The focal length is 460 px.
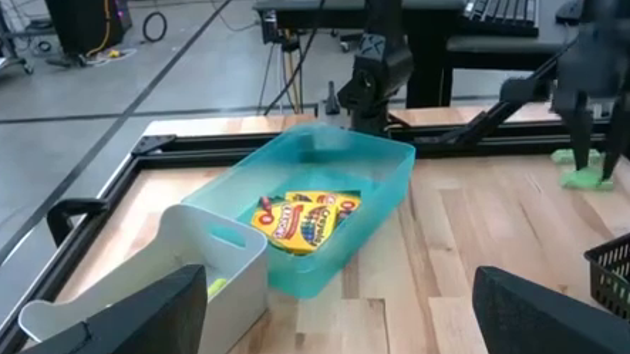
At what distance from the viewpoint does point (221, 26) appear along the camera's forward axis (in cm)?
460.6

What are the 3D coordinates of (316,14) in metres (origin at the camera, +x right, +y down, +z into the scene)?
(0.002, -0.348, 1.012)

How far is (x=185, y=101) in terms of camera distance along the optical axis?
119.74 inches

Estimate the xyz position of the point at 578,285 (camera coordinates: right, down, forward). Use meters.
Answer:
(0.270, 0.112, 0.475)

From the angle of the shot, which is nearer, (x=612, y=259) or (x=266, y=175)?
(x=612, y=259)

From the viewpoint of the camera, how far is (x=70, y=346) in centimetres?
6.4

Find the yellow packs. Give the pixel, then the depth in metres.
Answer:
(306, 216), 0.547 metres

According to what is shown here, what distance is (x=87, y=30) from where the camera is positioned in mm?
3820

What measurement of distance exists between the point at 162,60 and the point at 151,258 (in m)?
3.72

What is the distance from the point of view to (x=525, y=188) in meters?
0.63

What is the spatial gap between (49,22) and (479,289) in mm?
4853

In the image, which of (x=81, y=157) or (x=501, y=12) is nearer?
(x=501, y=12)

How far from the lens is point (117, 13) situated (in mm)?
4038

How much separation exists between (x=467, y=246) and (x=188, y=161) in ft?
1.43

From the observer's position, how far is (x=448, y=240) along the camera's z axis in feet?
1.79

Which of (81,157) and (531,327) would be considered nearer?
(531,327)

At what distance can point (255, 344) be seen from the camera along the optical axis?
1.416 ft

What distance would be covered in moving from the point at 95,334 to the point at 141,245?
536mm
